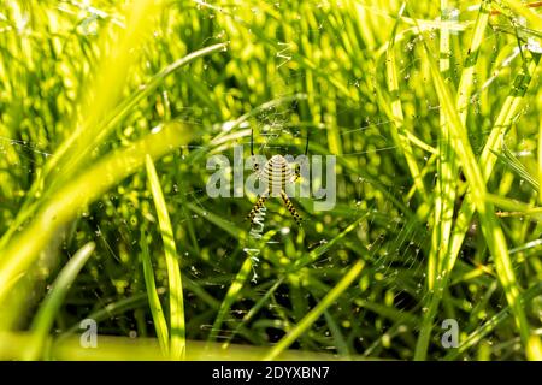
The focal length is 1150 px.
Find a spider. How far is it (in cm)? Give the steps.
Location: (276, 181)
Edge pixels: (253, 130), (296, 223)
Apparent size = sqrt((296 - 253)**2 + (223 - 130)**2) = 102 px
Physical size ~ 4.6 cm
Depth = focal length * physical size / apparent size = 1150 * 4.6 / 102 = 51.9 cm
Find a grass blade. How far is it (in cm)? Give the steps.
Location: (171, 266)
Edge pixels: (149, 155), (183, 357)
Apparent size = sqrt((183 - 149)**2 + (357 - 155)**2) = 205 px
Physical size ~ 8.4 cm
Depth = focal length * physical size / apparent size = 1150 * 8.4 / 205 = 47.1 cm
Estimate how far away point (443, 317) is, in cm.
50.5
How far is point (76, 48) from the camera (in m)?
0.54
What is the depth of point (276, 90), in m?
0.53
